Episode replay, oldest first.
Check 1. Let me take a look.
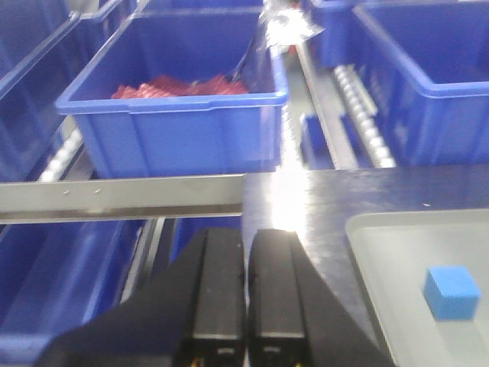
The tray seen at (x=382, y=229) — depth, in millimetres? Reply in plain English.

Approximately 488mm.

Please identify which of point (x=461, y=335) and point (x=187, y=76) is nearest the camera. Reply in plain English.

Point (x=461, y=335) is nearer.

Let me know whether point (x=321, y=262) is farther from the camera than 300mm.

Yes.

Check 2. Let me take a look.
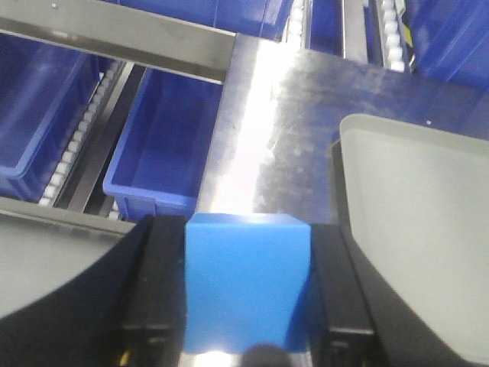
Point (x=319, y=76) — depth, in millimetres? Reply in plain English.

Approximately 498mm.

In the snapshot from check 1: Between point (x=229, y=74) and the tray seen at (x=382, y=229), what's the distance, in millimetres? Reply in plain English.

Straight line: 612mm.

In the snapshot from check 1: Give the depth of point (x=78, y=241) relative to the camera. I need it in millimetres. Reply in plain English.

About 1347mm from the camera.

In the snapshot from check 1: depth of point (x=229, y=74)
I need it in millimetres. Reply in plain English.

Estimated at 972mm.

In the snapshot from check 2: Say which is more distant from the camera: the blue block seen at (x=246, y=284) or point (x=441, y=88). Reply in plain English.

Point (x=441, y=88), I'd say.

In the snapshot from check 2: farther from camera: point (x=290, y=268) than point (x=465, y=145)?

No.

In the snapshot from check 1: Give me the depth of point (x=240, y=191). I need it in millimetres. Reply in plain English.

About 683mm from the camera.

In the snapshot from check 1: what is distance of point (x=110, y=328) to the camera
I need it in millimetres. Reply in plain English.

Roughly 66mm.

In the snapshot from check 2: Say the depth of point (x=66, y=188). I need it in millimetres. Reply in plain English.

Depth: 1014mm.

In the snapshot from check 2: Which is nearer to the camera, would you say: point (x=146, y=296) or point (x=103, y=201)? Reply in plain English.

Should be point (x=146, y=296).

